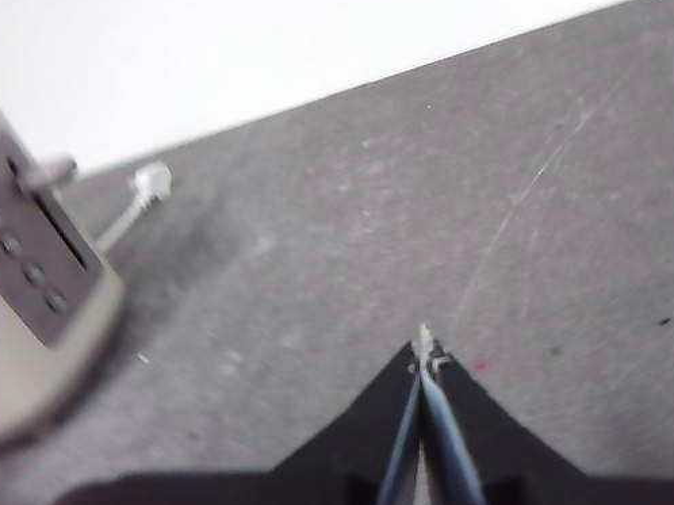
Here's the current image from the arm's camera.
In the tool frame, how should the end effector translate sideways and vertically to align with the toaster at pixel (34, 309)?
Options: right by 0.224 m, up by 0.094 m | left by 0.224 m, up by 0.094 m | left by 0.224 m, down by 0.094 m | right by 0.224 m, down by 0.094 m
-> left by 0.224 m, down by 0.094 m
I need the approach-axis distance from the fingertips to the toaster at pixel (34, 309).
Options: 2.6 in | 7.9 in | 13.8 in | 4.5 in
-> 7.9 in
